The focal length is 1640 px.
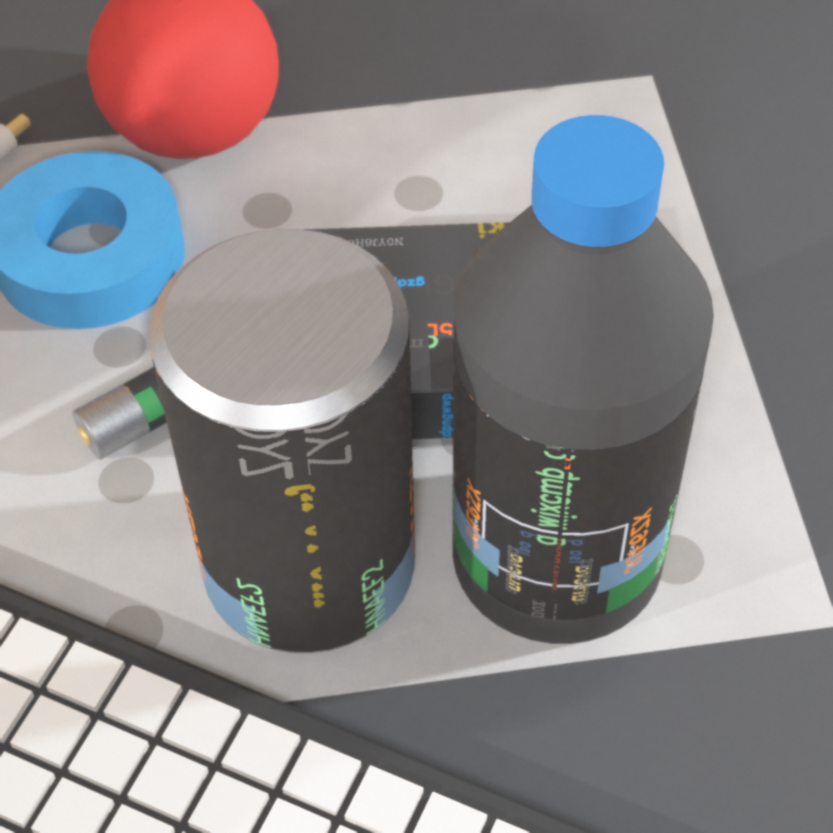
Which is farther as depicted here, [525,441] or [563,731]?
[563,731]

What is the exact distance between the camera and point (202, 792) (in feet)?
1.49

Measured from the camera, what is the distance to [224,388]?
0.40 m

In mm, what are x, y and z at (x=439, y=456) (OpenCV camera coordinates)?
(7, 13, 537)

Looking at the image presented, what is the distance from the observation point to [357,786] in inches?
17.86

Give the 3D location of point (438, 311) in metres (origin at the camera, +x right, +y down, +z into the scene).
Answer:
(0.007, -0.035, 0.538)

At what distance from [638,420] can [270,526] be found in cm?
10.1

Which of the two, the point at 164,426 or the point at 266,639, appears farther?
the point at 164,426

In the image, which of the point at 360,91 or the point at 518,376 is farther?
the point at 360,91

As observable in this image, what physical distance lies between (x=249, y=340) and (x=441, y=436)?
0.462 feet

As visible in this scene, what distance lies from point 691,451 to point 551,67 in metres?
0.19

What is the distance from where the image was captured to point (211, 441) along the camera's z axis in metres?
0.41

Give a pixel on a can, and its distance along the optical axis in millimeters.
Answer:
[291, 433], 400 millimeters

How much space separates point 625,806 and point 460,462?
109 mm

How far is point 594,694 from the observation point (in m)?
0.48

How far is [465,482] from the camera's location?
0.46 m

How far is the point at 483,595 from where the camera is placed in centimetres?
49.2

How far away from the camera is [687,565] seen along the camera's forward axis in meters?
0.51
